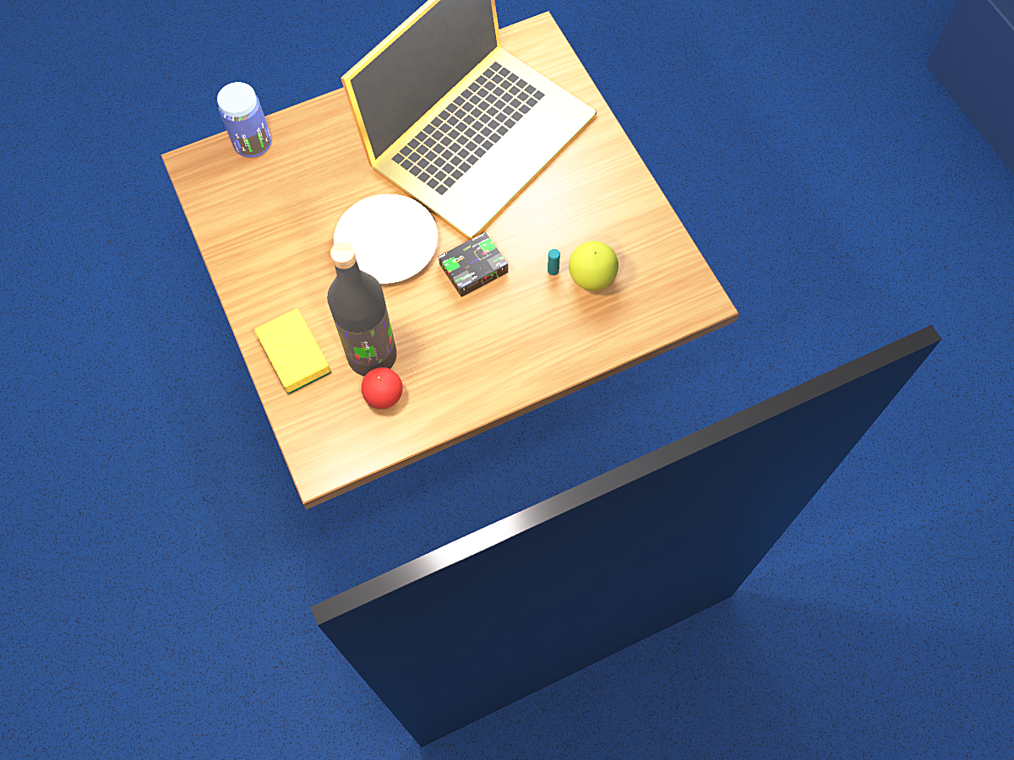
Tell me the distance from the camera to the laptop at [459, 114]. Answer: 5.9 ft
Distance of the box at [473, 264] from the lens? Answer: 5.5 ft
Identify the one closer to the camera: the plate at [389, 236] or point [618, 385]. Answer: the plate at [389, 236]
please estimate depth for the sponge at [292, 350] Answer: 5.3 ft
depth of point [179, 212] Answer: 9.1 ft
